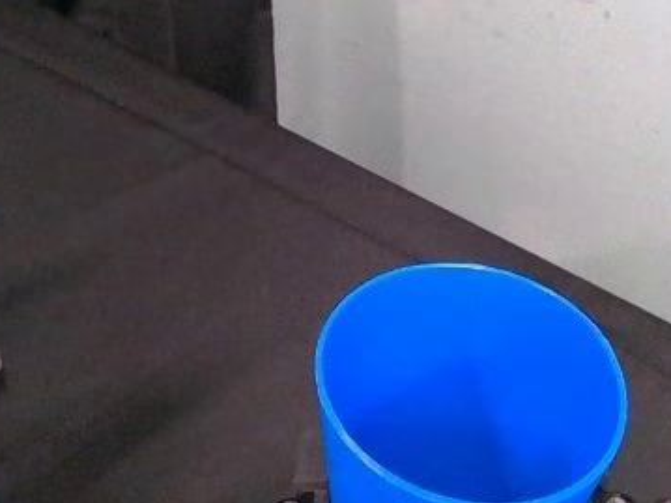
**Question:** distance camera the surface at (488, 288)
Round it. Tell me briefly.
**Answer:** 6 inches.

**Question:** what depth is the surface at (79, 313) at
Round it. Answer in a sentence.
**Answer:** The surface at (79, 313) sits about 16 inches away.

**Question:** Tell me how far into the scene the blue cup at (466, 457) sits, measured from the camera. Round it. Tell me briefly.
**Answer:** 7 inches from the camera.

